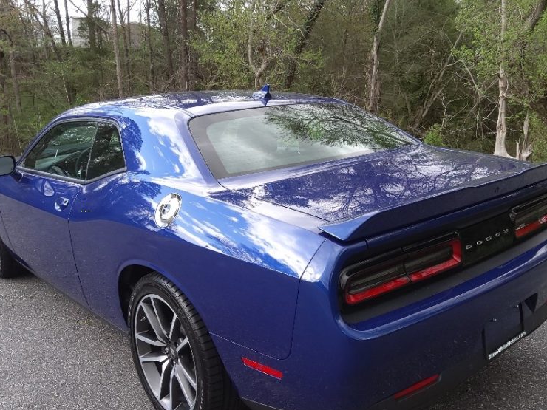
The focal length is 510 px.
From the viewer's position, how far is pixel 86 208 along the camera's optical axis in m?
2.70

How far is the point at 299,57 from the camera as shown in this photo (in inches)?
668

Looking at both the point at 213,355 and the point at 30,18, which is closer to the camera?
the point at 213,355

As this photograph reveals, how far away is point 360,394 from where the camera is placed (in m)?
1.62

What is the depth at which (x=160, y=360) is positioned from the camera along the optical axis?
2376 millimetres

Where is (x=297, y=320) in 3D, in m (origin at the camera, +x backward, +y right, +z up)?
(-1.64, 0.08, -0.38)

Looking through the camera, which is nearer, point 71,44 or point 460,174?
point 460,174

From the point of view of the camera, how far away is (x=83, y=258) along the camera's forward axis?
2.80 meters

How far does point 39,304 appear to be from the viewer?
380cm

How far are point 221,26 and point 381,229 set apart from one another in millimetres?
15618

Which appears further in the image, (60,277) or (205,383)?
(60,277)

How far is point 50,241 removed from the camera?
3160 mm

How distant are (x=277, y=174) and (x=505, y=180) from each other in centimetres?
97

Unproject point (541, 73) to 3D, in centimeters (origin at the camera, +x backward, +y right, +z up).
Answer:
(-1423, 759, 372)

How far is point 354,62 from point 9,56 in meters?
17.6

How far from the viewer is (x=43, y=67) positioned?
2941 cm

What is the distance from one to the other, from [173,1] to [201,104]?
84.6 feet

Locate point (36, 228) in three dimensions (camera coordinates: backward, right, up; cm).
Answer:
(-331, -152, -15)

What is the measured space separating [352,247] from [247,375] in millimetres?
674

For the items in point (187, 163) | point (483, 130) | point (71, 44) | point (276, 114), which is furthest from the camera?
point (71, 44)

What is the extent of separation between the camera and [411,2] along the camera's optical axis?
961 inches

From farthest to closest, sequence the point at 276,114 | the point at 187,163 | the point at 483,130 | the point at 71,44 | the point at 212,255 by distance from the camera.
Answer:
the point at 71,44, the point at 483,130, the point at 276,114, the point at 187,163, the point at 212,255

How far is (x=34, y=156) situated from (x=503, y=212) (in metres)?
3.12
